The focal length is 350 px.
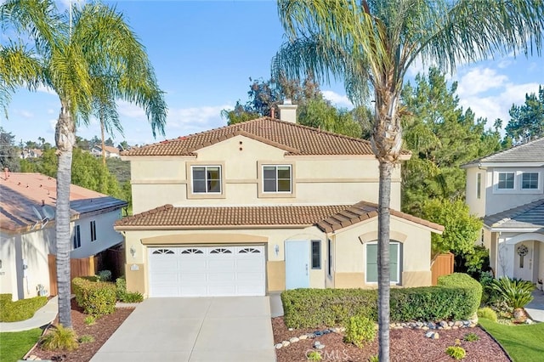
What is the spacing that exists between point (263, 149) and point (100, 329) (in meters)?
9.71

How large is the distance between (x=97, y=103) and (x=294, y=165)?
8779 millimetres

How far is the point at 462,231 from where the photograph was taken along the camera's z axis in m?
16.1

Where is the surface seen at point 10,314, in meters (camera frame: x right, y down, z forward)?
(-9.28, 4.75, 12.56)

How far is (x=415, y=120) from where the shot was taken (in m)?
25.8

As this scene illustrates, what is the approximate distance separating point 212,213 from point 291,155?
15.0ft

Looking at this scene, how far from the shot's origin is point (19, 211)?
52.6 ft

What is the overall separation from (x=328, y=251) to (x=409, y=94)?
18.0 metres

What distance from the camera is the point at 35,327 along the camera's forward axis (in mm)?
12086

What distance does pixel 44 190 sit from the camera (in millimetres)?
21594

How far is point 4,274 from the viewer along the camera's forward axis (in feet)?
44.9

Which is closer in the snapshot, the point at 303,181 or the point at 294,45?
the point at 294,45

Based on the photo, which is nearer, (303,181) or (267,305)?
(267,305)

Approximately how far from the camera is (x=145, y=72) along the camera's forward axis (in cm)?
1210

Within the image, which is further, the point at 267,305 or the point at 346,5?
the point at 267,305

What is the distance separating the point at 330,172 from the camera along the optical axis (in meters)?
17.0

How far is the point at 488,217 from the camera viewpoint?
19.1 m

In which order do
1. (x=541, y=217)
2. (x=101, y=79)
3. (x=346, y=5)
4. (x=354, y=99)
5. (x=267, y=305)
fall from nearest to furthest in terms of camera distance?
(x=346, y=5)
(x=354, y=99)
(x=101, y=79)
(x=267, y=305)
(x=541, y=217)

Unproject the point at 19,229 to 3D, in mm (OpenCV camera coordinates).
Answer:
(-9828, 1873, 13797)

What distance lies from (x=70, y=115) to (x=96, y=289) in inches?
261

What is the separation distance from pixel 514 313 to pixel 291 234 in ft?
28.7

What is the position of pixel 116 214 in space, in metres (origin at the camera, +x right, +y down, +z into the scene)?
(-10.90, 2.35, 24.73)

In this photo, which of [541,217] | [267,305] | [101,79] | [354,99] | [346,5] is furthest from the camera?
[541,217]
